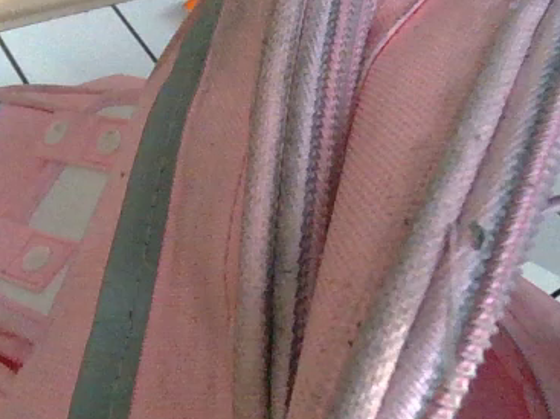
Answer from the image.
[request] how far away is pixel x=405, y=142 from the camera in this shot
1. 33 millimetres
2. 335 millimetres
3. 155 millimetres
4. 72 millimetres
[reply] 4.
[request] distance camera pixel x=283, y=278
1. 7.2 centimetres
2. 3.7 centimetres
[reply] 1.
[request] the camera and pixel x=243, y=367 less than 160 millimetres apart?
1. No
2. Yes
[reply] 2.
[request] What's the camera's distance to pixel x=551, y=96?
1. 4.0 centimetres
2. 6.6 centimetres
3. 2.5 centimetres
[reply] 2.
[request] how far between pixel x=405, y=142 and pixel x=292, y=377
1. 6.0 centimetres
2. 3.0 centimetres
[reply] 2.
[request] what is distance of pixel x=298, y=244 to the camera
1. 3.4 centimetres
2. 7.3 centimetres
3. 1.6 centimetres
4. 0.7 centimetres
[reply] 2.
